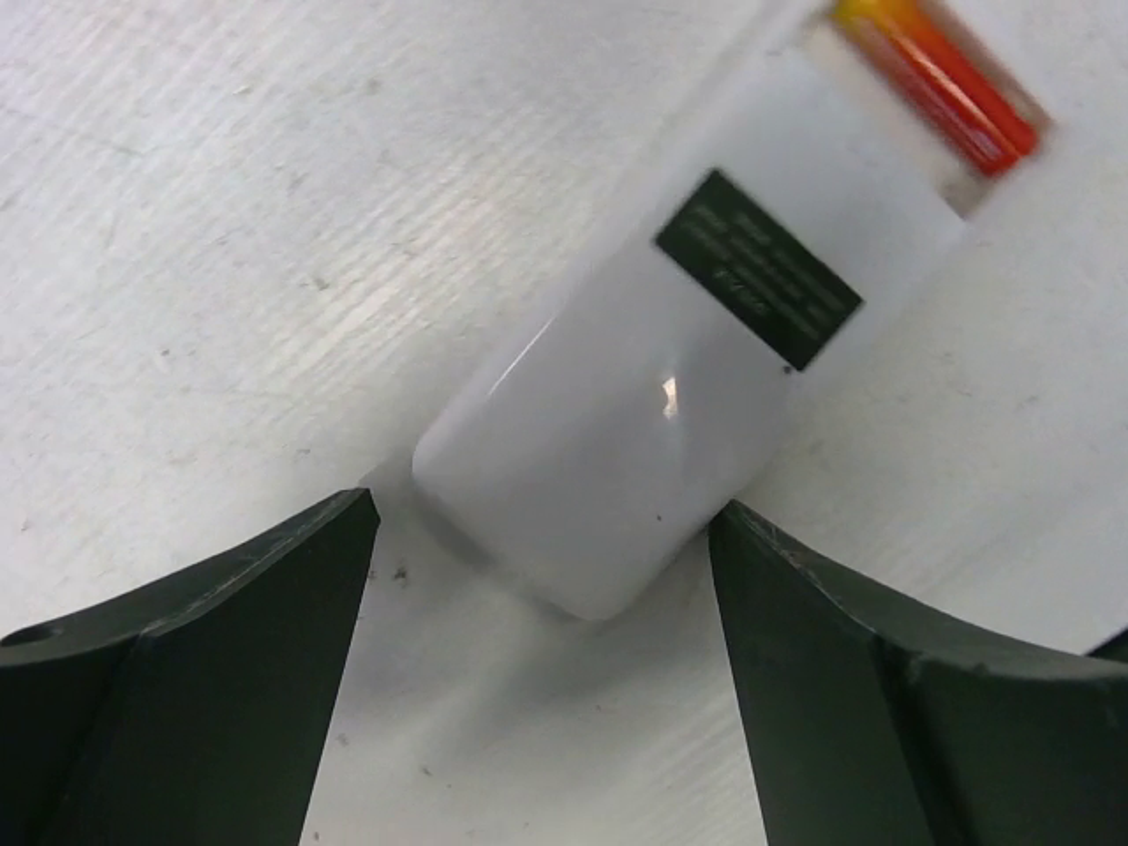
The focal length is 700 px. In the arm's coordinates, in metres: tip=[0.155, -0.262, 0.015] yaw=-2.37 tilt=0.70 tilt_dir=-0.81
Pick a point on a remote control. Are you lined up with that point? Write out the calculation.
Remote control: at (670, 388)
Going straight down, the gripper lands at: (537, 510)
Gap right in the picture ≈ 0.025 m
Gap up in the picture ≈ 0.029 m
Picture right, in the arm's axes = (cos(yaw), sin(yaw)) = (cos(-2.37), sin(-2.37)) = (-0.717, -0.697)
Picture up, in the arm's axes = (-sin(yaw), cos(yaw)) = (0.697, -0.717)
Move = gap right × picture right + gap up × picture up = 0.025 × (-0.717, -0.697) + 0.029 × (0.697, -0.717) = (0.002, -0.038) m
New position = tip + move = (0.155, -0.262) + (0.002, -0.038) = (0.157, -0.300) m
Distance to move = √(0.002² + (-0.038)²) = 0.038 m
Lined up (within 0.02 m)? 0.038 ≥ 0.02, so no
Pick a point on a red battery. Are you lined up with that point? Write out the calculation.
Red battery: at (935, 80)
Going straight down, the gripper lands at: (537, 510)
Gap right in the picture ≈ 0.071 m
Gap up in the picture ≈ 0.084 m
Picture right, in the arm's axes = (cos(yaw), sin(yaw)) = (cos(-2.37), sin(-2.37)) = (-0.717, -0.697)
Picture up, in the arm's axes = (-sin(yaw), cos(yaw)) = (0.697, -0.717)
Move = gap right × picture right + gap up × picture up = 0.071 × (-0.717, -0.697) + 0.084 × (0.697, -0.717) = (0.008, -0.110) m
New position = tip + move = (0.155, -0.262) + (0.008, -0.110) = (0.163, -0.372) m
Distance to move = √(0.008² + (-0.110)²) = 0.110 m
Lined up (within 0.02 m)? 0.110 ≥ 0.02, so no
